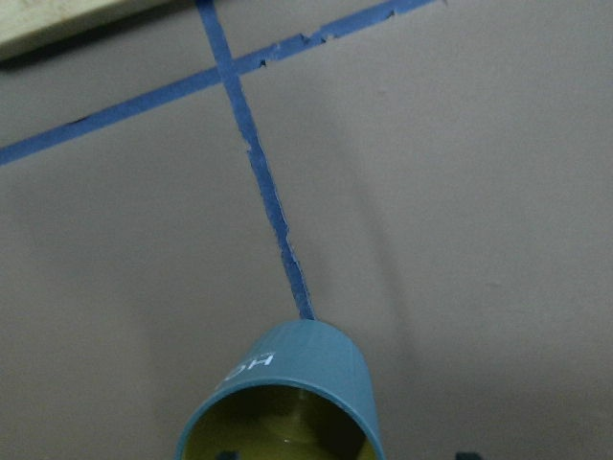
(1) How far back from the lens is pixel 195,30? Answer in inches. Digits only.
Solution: 10.1
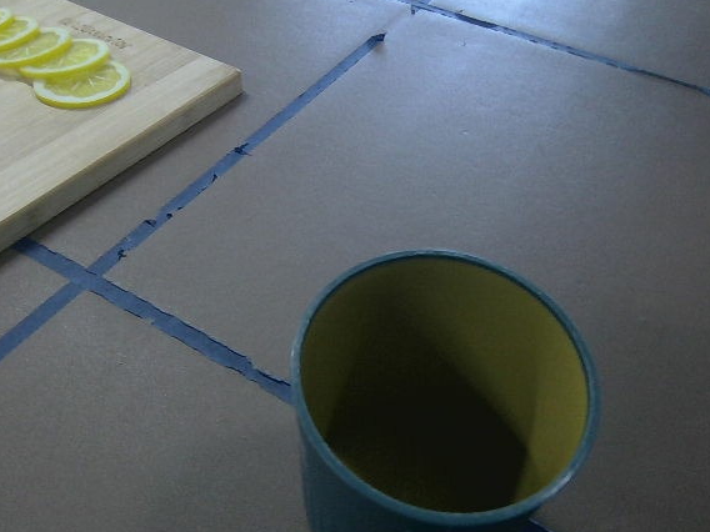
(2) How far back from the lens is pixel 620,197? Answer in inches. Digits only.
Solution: 14.1
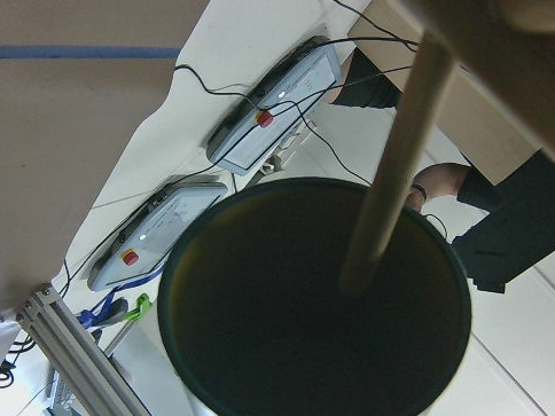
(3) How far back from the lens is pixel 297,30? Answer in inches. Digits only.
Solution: 34.0
